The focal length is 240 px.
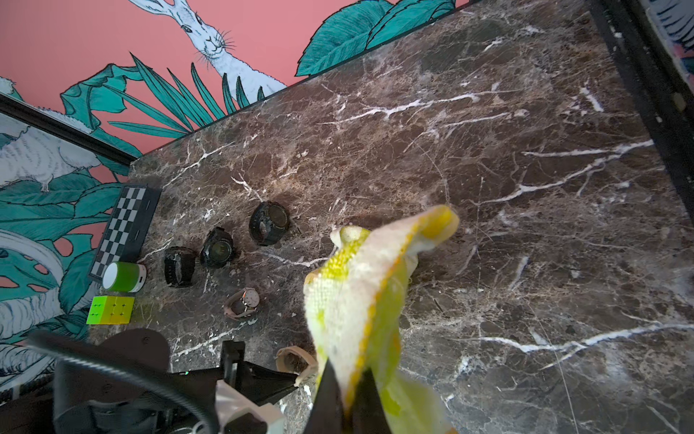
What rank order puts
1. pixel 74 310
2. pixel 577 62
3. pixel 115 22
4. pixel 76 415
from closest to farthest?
1. pixel 76 415
2. pixel 577 62
3. pixel 115 22
4. pixel 74 310

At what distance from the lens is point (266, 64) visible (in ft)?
1.741

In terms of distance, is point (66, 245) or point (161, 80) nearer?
point (161, 80)

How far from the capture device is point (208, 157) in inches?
23.63

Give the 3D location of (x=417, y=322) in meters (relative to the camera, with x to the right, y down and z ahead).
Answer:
(0.095, 0.119, 0.314)

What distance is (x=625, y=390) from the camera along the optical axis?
227mm

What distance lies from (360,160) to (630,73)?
13.61 inches

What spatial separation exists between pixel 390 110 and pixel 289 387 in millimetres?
421

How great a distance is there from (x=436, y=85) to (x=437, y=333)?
1.147ft

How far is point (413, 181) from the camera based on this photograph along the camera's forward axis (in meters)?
0.367

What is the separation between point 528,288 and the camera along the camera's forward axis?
276 mm

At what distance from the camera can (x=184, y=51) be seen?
500mm

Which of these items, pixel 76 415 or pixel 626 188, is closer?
pixel 76 415

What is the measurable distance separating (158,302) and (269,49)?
22.07 inches

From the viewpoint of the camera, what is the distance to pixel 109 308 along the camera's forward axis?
52.6 centimetres

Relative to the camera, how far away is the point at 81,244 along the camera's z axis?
2.185 feet

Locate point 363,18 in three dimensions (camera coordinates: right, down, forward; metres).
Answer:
(0.038, -0.358, 0.455)

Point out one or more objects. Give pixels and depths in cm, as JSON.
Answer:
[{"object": "rose watch", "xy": [248, 300], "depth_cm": 40.7}]
